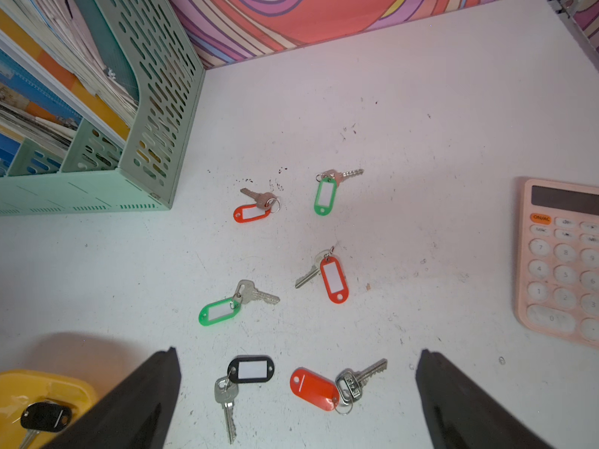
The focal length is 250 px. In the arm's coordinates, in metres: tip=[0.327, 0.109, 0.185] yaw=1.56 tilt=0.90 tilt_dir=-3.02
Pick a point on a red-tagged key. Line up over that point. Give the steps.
Red-tagged key: pixel (335, 281)
Where the gripper would land: (332, 355)
Error right in the picture ≈ 0.006 m
Error up in the picture ≈ 0.068 m
Picture right, in the arm's axes = (cos(yaw), sin(yaw)) = (cos(1.56), sin(1.56)) = (0.011, 1.000)
Picture up, in the arm's axes = (-sin(yaw), cos(yaw)) = (-1.000, 0.011)
Move = error right × picture right + error up × picture up = 0.006 × (0.011, 1.000) + 0.068 × (-1.000, 0.011) = (-0.068, 0.007) m
Target = tip + move = (0.327, 0.109) + (-0.068, 0.007) = (0.259, 0.116) m
Distance to move = √((-0.068)² + 0.007²) = 0.068 m
Lined up before moving (within 0.02 m)? 0.068 ≥ 0.02, so no
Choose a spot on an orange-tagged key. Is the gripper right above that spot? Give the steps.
Orange-tagged key: pixel (310, 385)
Where the gripper would land: (332, 355)
Error right in the picture ≈ -0.023 m
Error up in the picture ≈ -0.025 m
Picture right, in the arm's axes = (cos(yaw), sin(yaw)) = (cos(1.56), sin(1.56)) = (0.011, 1.000)
Picture up, in the arm's axes = (-sin(yaw), cos(yaw)) = (-1.000, 0.011)
Move = error right × picture right + error up × picture up = -0.023 × (0.011, 1.000) + (-0.025) × (-1.000, 0.011) = (0.025, -0.023) m
Target = tip + move = (0.327, 0.109) + (0.025, -0.023) = (0.352, 0.086) m
Distance to move = √(0.025² + (-0.023)²) = 0.034 m
Lined up (within 0.02 m)? 0.034 ≥ 0.02, so no
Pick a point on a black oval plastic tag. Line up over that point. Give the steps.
Black oval plastic tag: pixel (250, 368)
Where the gripper would land: (332, 355)
Error right in the picture ≈ -0.085 m
Error up in the picture ≈ -0.012 m
Picture right, in the arm's axes = (cos(yaw), sin(yaw)) = (cos(1.56), sin(1.56)) = (0.011, 1.000)
Picture up, in the arm's axes = (-sin(yaw), cos(yaw)) = (-1.000, 0.011)
Move = error right × picture right + error up × picture up = -0.085 × (0.011, 1.000) + (-0.012) × (-1.000, 0.011) = (0.011, -0.085) m
Target = tip + move = (0.327, 0.109) + (0.011, -0.085) = (0.338, 0.024) m
Distance to move = √(0.011² + (-0.085)²) = 0.086 m
Lined up before moving (within 0.02 m)? 0.086 ≥ 0.02, so no
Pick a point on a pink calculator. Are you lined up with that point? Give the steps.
Pink calculator: pixel (577, 283)
Where the gripper would land: (332, 355)
Error right in the picture ≈ 0.227 m
Error up in the picture ≈ 0.058 m
Picture right, in the arm's axes = (cos(yaw), sin(yaw)) = (cos(1.56), sin(1.56)) = (0.011, 1.000)
Picture up, in the arm's axes = (-sin(yaw), cos(yaw)) = (-1.000, 0.011)
Move = error right × picture right + error up × picture up = 0.227 × (0.011, 1.000) + 0.058 × (-1.000, 0.011) = (-0.056, 0.228) m
Target = tip + move = (0.327, 0.109) + (-0.056, 0.228) = (0.271, 0.337) m
Distance to move = √((-0.056)² + 0.228²) = 0.235 m
Lined up (within 0.02 m)? 0.235 ≥ 0.02, so no
